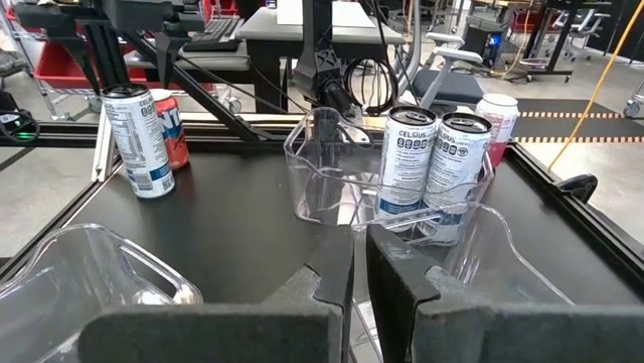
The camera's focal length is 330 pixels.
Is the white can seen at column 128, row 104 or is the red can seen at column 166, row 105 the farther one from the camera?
red can

